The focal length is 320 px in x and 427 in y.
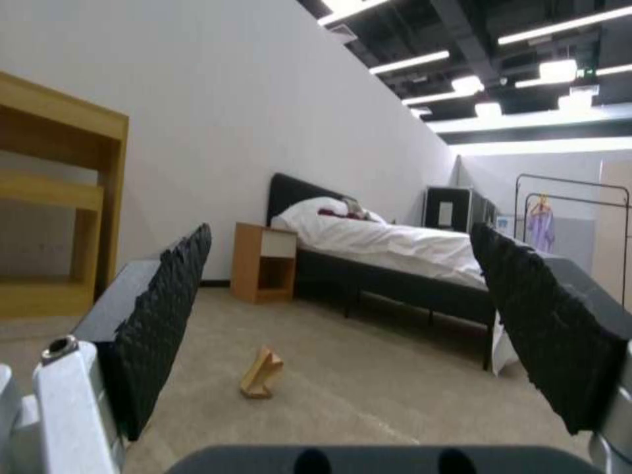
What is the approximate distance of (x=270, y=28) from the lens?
2962mm

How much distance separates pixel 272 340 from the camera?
66.81 inches

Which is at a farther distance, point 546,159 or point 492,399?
point 546,159

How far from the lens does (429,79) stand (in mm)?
7559

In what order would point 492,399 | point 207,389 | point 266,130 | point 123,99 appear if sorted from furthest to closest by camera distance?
point 266,130 → point 123,99 → point 492,399 → point 207,389

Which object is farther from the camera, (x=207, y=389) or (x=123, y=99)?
(x=123, y=99)

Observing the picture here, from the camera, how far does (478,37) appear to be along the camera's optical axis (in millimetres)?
5723

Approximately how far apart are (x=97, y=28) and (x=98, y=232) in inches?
41.20

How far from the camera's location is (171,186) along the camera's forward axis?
2400 millimetres

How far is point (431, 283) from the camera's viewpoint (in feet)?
6.62

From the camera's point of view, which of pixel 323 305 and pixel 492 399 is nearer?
pixel 492 399

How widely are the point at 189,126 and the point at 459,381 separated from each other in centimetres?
222.8

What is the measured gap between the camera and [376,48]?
6.82 m

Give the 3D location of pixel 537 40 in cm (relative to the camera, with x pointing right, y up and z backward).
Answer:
(399.8, 262.0, -577.8)

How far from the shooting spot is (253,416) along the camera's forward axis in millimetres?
1008

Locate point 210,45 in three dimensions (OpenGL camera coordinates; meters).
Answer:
(-0.837, 1.125, -2.552)

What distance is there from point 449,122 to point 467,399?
7.82 meters

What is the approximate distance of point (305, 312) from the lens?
2404mm

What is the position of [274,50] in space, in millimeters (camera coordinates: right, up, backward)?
(-386, 1289, -3002)

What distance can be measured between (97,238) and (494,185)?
20.379 feet

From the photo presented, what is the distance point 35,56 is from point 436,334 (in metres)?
2.83

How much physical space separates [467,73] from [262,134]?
5928 millimetres

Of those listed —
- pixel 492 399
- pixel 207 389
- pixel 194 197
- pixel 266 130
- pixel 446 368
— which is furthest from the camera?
pixel 266 130
